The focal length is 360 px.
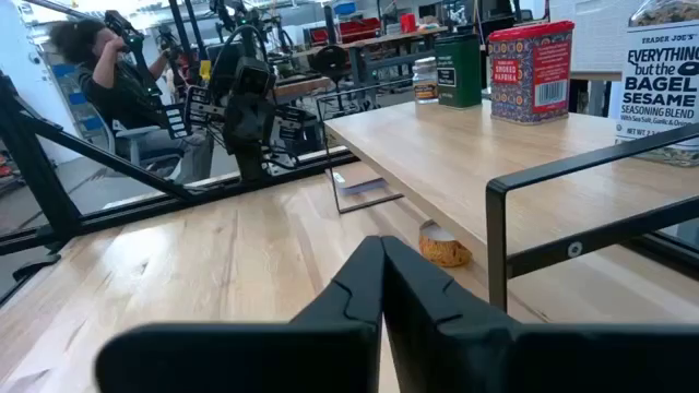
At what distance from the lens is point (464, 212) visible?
18.7cm

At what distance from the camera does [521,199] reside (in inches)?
7.44

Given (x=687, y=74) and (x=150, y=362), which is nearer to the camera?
(x=150, y=362)

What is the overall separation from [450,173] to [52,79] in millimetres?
4329

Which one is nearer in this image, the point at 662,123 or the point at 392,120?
the point at 662,123

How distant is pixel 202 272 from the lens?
47.3 cm

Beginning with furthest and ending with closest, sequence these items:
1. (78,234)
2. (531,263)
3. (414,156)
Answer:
(78,234) → (414,156) → (531,263)

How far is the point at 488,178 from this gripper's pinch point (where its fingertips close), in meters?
0.14

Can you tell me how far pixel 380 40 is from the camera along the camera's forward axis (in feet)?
14.63

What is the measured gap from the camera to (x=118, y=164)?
655mm

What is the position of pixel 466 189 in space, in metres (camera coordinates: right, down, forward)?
(0.071, -0.003, 0.213)

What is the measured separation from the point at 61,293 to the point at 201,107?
0.33 meters

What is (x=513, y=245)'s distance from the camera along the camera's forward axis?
154 mm

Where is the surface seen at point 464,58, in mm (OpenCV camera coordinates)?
(133, -156, 401)

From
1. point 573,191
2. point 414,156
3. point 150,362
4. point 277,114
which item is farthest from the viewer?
point 277,114

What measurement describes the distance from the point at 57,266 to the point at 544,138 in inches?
27.67

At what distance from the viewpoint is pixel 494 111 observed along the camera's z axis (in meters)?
0.36

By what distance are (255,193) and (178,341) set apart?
2.312 ft

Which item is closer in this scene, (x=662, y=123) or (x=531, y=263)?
(x=531, y=263)

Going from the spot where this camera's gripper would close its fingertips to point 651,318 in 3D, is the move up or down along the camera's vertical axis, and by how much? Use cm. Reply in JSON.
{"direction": "down", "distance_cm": 8.0}

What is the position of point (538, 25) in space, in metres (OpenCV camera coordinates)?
(0.157, -0.139, 0.288)

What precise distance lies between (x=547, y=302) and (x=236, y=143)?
591 millimetres

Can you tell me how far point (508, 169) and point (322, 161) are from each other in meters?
0.59

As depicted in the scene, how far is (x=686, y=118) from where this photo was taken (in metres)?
0.19

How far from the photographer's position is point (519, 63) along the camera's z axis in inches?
11.97

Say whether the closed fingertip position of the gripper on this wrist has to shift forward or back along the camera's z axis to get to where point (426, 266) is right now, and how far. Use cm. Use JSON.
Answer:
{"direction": "back", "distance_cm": 2.7}

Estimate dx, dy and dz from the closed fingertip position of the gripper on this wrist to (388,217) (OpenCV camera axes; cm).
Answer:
(4.8, 1.5, 41.1)
